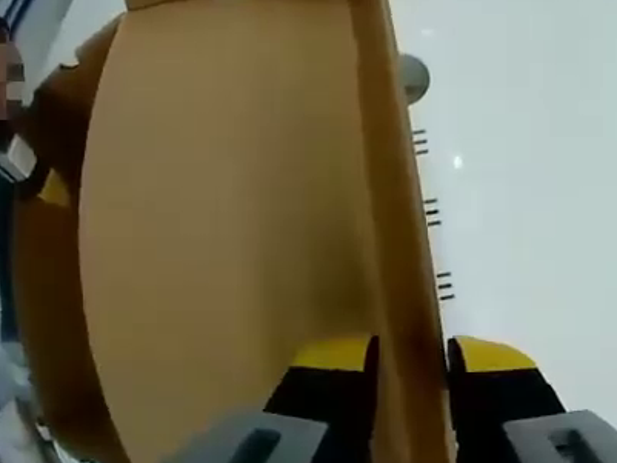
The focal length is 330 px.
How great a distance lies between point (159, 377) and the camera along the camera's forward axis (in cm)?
13.3

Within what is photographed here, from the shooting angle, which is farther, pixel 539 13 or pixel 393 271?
pixel 539 13

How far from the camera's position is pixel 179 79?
15.2 centimetres

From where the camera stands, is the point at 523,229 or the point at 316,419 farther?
the point at 523,229

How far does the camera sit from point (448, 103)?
0.563ft

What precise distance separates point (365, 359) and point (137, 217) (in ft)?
0.39

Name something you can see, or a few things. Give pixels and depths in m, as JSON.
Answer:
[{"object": "wide white table", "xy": [610, 157], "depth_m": 0.134}]

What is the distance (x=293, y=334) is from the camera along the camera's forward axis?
0.14m

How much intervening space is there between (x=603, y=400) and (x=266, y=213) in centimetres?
23.4

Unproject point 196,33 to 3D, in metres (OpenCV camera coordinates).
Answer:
(-0.073, -0.108, 0.155)

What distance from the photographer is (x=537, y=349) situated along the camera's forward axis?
144 mm

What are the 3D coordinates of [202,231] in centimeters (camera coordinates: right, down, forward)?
(-4.9, 0.1, 14.3)

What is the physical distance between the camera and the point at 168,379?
5.25 inches

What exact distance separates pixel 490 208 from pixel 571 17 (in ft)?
0.58

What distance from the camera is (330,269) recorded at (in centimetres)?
14.0

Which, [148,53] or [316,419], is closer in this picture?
[316,419]

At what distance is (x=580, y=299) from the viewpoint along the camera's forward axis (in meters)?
0.14

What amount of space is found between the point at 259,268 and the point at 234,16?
140 mm
